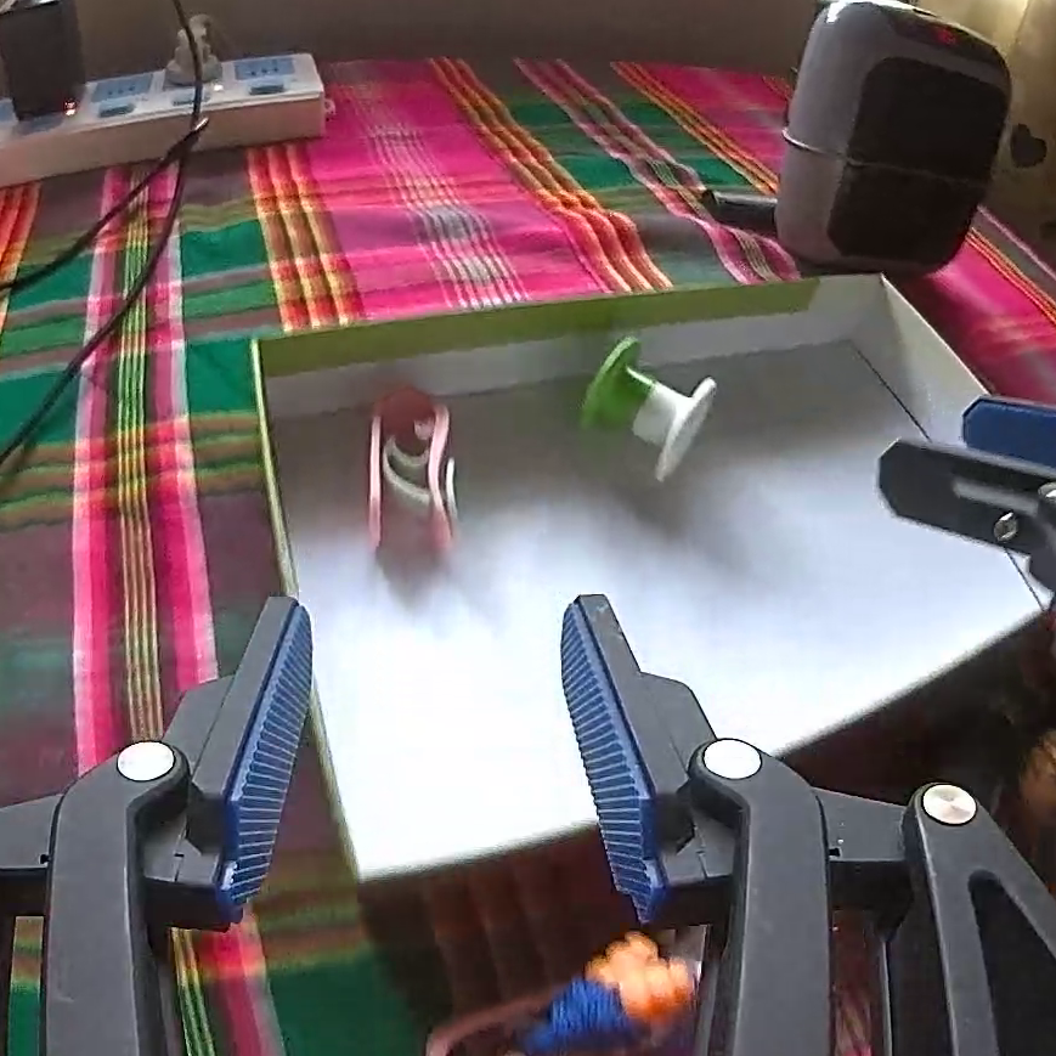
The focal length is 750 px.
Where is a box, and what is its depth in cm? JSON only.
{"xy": [762, 579], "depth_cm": 20.1}
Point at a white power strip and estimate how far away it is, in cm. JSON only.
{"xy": [269, 96], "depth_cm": 35.8}
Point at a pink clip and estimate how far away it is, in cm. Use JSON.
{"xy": [411, 463], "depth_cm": 20.4}
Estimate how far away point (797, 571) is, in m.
0.203
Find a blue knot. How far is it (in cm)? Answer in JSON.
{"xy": [587, 1017], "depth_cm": 9.9}
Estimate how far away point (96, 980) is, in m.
0.045
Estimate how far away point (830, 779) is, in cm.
15.9
